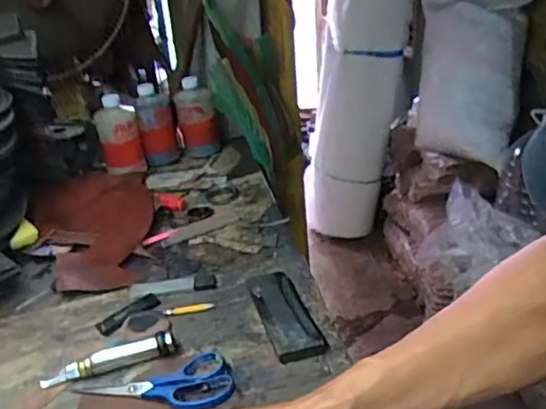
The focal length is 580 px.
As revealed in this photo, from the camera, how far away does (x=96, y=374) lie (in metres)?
0.639

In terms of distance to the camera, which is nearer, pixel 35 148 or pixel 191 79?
pixel 35 148

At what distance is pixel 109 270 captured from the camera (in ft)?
2.695

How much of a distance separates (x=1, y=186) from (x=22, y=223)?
0.063m

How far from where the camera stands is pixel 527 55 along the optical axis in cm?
186.8

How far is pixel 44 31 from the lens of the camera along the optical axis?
3.727ft

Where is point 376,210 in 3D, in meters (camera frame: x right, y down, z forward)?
(0.413, 0.023, 2.304)

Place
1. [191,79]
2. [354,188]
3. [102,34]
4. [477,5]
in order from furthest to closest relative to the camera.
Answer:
[354,188] > [477,5] > [102,34] > [191,79]

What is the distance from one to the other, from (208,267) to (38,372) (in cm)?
26.0

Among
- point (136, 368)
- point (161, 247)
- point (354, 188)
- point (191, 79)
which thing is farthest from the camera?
point (354, 188)

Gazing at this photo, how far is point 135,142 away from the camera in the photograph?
1.069 metres

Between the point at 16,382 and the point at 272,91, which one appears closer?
the point at 16,382

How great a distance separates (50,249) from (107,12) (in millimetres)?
569

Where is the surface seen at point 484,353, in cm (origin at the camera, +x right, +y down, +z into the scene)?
(14.2, 10.0, 38.8)

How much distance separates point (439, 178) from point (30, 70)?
1439mm

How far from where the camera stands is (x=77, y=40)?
1.195 meters

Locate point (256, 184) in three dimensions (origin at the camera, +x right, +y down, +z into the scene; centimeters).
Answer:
(-2.8, -3.5, 100.5)

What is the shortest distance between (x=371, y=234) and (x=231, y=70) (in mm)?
1422

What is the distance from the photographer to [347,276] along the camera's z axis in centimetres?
210.0

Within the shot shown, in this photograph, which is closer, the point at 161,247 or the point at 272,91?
the point at 161,247

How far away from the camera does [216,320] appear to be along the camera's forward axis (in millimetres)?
697

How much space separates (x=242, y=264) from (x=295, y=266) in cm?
7.4

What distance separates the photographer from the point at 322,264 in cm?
221.1
